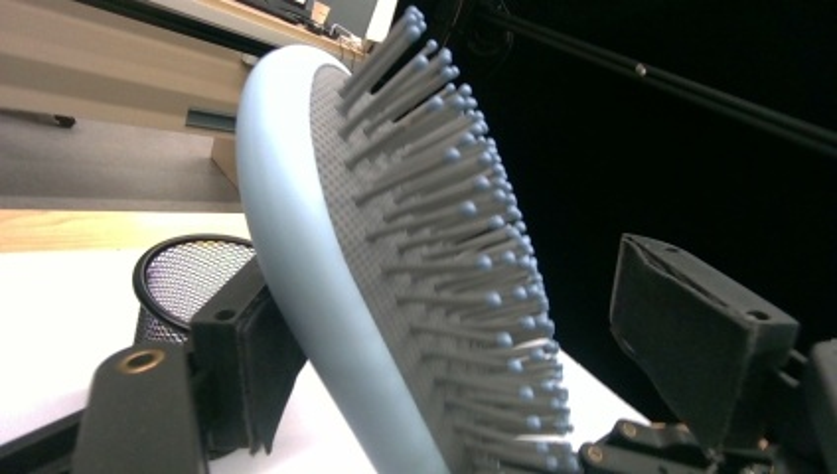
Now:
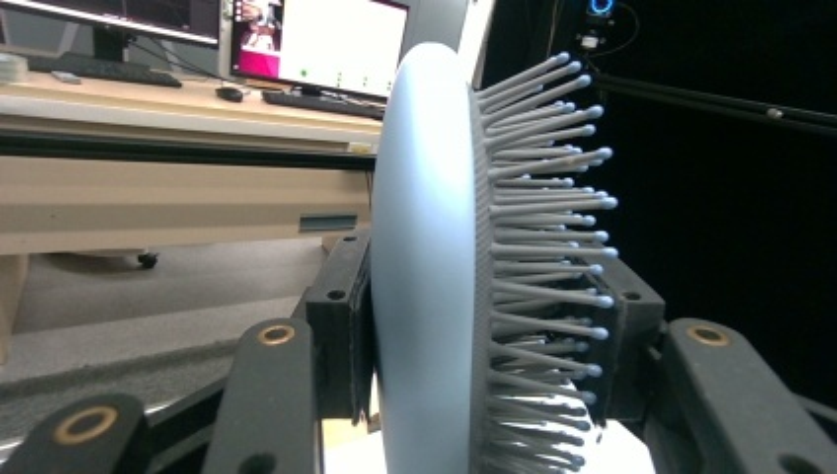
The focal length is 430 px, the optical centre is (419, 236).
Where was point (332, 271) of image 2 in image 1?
on the gripper
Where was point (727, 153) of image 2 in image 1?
[601, 101]
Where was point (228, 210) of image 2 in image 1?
[99, 83]
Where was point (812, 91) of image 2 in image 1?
[669, 55]
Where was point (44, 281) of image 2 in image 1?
out of view
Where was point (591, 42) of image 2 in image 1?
out of view
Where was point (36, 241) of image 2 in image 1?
out of view
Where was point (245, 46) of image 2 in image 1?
out of view
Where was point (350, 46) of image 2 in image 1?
out of view
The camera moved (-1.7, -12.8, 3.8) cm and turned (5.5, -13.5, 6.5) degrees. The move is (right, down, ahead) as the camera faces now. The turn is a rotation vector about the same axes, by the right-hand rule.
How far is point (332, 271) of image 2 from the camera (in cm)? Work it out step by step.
Same point in image 1: it moves with the camera, so can't triangulate
Depth by eye ≈ 9.2 cm
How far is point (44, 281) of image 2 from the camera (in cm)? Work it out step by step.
Same point in image 1: out of view, so can't triangulate
Depth by eye ≈ 147.7 cm
